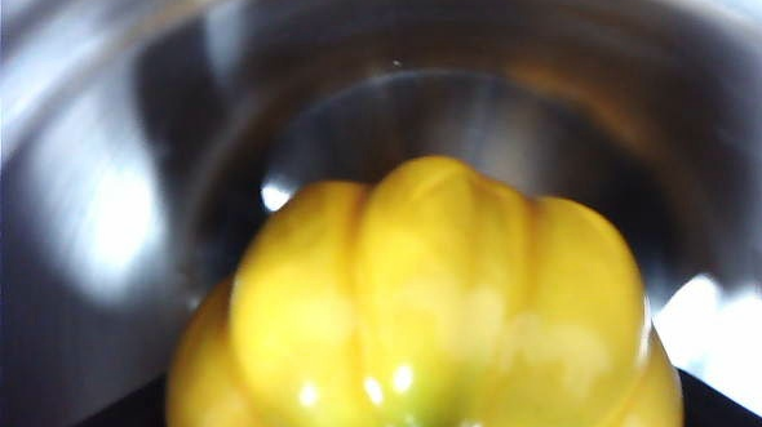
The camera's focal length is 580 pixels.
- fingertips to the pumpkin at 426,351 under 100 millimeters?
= Yes
